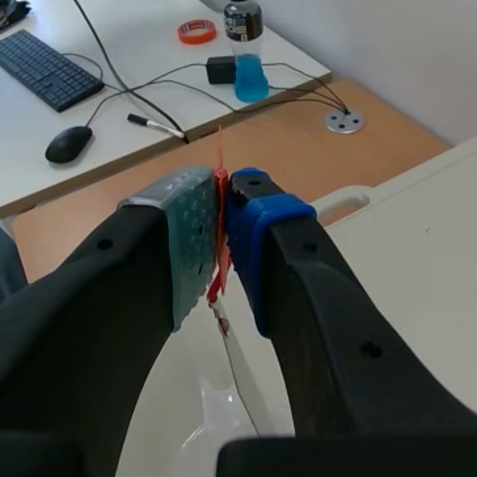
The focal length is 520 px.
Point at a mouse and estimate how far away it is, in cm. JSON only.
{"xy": [64, 148], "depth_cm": 91.1}
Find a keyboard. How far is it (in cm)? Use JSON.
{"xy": [26, 59], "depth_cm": 118.7}
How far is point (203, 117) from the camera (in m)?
0.985
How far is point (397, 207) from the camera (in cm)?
50.0
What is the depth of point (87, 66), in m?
1.159
